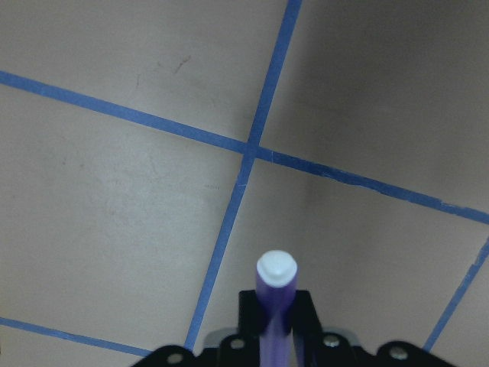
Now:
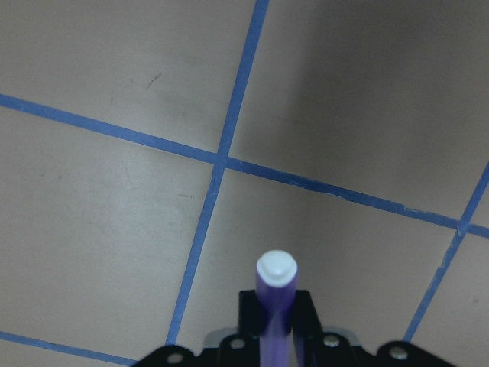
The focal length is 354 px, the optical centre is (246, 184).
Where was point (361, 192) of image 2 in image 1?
[396, 185]
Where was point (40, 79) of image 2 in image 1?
[61, 60]
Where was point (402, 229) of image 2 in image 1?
[437, 225]
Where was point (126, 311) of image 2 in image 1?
[148, 303]
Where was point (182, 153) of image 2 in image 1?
[211, 142]
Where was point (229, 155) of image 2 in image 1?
[260, 145]
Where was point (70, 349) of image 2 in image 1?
[90, 340]
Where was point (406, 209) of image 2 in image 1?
[442, 204]
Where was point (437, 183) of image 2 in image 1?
[477, 178]
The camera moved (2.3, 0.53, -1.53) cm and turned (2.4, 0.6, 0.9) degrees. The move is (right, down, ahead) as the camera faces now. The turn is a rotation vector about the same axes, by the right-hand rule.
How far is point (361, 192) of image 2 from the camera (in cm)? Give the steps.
In image 1: (396, 185)
Lens distortion: small
Without the rotation = (396, 185) rotated by (-2.4, -0.6, -0.9) degrees = (392, 197)
Disparity in x = 392 - 361 = 31 px
Pixels from centre = 392 - 246 = 146 px
Depth = (focal length * move right - pixels from centre * move ahead) / disparity = (354 * 2.3 - 146 * (-1.53)) / 31 = (814.2 - (-223.38)) / 31 = 1037.58 / 31 = 33.5 cm
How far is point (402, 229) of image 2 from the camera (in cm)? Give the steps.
In image 1: (437, 225)
Lens distortion: small
Without the rotation = (437, 225) rotated by (-2.4, -0.6, -0.9) degrees = (434, 237)
Disparity in x = 434 - 402 = 32 px
Pixels from centre = 434 - 246 = 188 px
Depth = (focal length * move right - pixels from centre * move ahead) / disparity = (354 * 2.3 - 188 * (-1.53)) / 32 = (814.2 - (-287.64)) / 32 = 1101.84 / 32 = 34.4 cm
